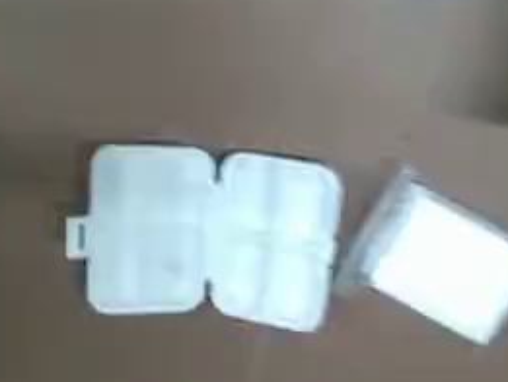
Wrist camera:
The real width of the medicine box is roughly 4.1 in.
Physically, the medicine box is about 6.8 in in length.
The estimated distance from the medicine box @ (146, 234) to the triangular bandage @ (456, 264) is 8.0 in.
Along the camera's viewing axis, the medicine box is 19.0 in out.
From the lens, the triangular bandage is about 19.4 in away.
